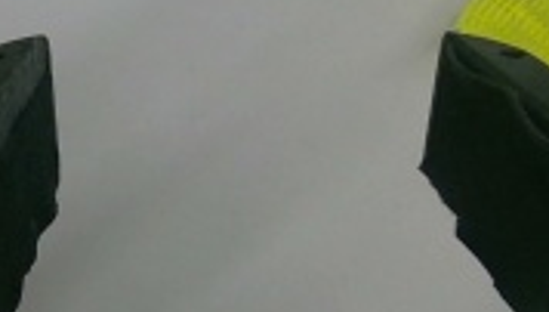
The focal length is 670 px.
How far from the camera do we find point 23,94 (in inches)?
3.50

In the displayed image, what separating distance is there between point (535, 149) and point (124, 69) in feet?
0.533

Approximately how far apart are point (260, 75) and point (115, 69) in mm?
50

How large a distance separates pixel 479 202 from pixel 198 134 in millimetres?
135

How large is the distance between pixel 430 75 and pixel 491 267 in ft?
0.523

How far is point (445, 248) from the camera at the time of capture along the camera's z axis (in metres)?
0.228

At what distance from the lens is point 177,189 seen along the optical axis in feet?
0.702

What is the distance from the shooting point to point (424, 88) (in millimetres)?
245

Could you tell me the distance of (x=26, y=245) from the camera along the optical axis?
88 millimetres

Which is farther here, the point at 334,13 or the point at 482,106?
the point at 334,13

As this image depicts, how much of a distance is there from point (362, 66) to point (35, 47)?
15.9 cm

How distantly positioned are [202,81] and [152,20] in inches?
1.14

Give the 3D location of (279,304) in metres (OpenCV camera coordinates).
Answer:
(0.001, 0.045, 0.210)

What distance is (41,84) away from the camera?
9.6cm

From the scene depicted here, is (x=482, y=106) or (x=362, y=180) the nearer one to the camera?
(x=482, y=106)

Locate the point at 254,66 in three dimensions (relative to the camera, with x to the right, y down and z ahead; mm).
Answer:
(-8, -31, 233)

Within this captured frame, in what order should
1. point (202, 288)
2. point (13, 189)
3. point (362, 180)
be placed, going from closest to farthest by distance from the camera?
point (13, 189) → point (202, 288) → point (362, 180)

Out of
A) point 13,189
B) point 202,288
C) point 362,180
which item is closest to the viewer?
point 13,189

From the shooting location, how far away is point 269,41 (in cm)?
23.7

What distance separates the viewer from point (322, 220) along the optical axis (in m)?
0.221

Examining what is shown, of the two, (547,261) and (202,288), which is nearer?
(547,261)

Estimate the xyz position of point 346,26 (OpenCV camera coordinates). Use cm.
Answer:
(2.6, -4.8, 24.6)

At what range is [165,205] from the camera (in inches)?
8.33
